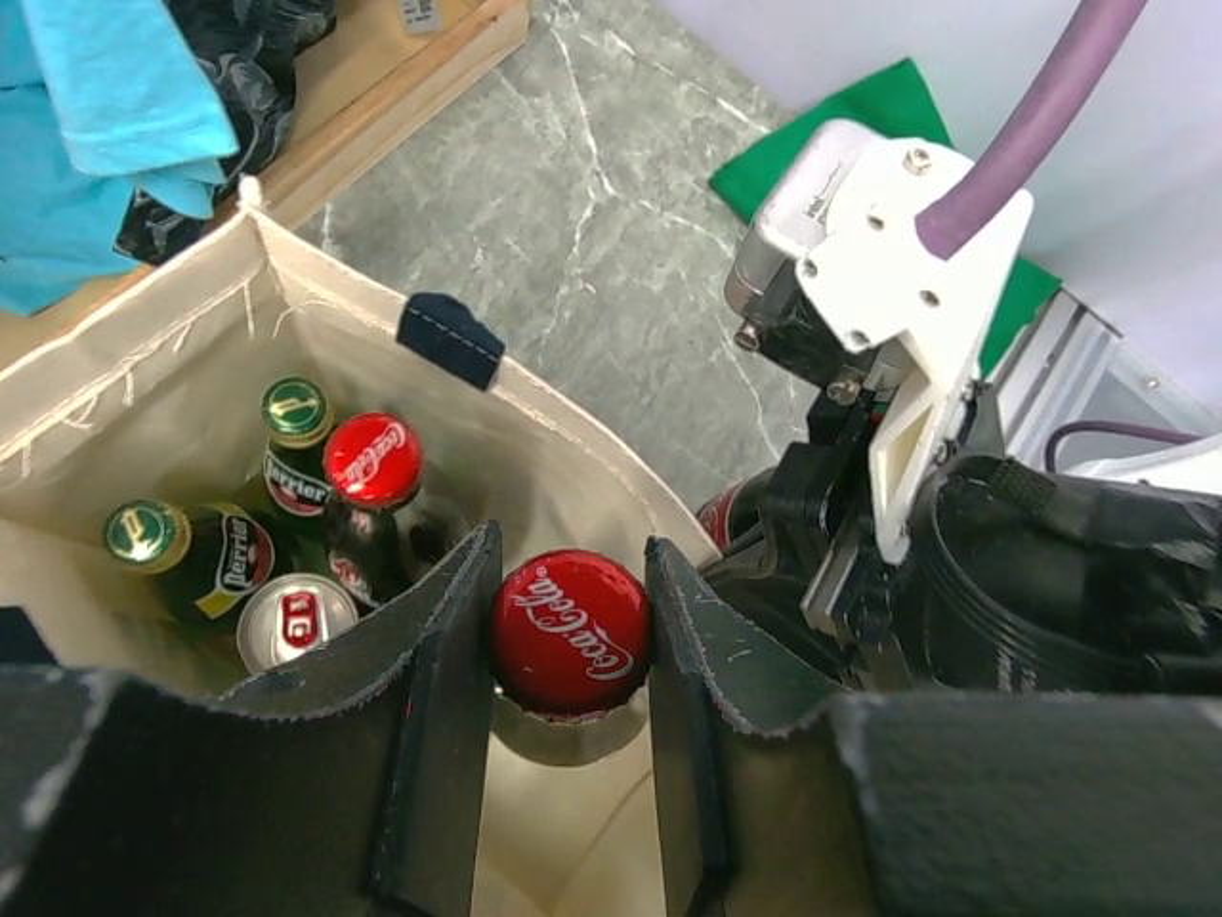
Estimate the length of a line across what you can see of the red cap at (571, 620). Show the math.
Physical size ~ 2.6 cm
Edge pixels: (571, 551), (571, 715)
Size in pixels = 715 - 551 = 164 px
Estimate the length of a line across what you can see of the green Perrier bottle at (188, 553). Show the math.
Physical size ~ 4.7 cm
Edge pixels: (157, 586), (234, 506)
Size in pixels = sqrt((234 - 157)**2 + (586 - 506)**2) = 111 px
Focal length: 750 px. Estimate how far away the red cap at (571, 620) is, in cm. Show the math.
Depth = focal length * physical size / size in pixels = 750 * 2.6 / 164 = 11.9 cm
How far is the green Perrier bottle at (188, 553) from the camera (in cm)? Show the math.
Depth = focal length * physical size / size in pixels = 750 * 4.7 / 111 = 31.8 cm
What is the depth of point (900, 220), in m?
0.13
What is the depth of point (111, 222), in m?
0.49
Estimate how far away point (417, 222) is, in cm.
54.3
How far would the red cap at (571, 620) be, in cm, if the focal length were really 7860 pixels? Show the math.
Depth = focal length * physical size / size in pixels = 7860 * 2.6 / 164 = 124.6 cm
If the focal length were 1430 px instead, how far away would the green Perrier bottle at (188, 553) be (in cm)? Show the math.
Depth = focal length * physical size / size in pixels = 1430 * 4.7 / 111 = 60.5 cm
